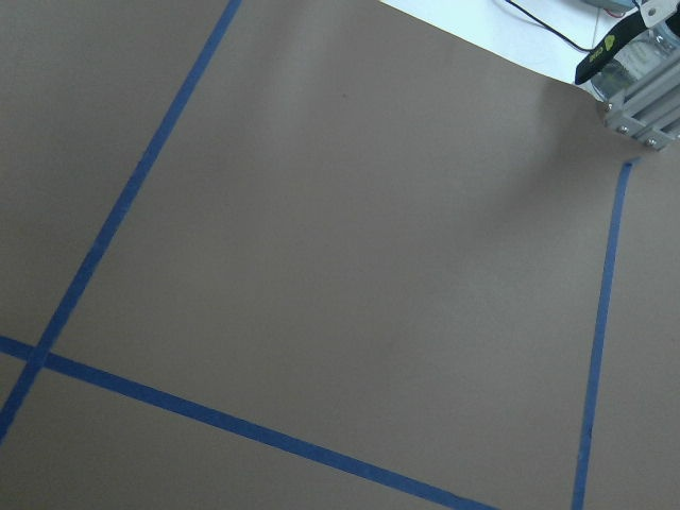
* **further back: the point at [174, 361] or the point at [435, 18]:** the point at [435, 18]
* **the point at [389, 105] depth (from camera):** 17.4 inches
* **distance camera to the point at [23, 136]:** 14.2 inches
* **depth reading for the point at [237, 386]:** 13.6 inches
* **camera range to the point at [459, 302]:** 15.8 inches
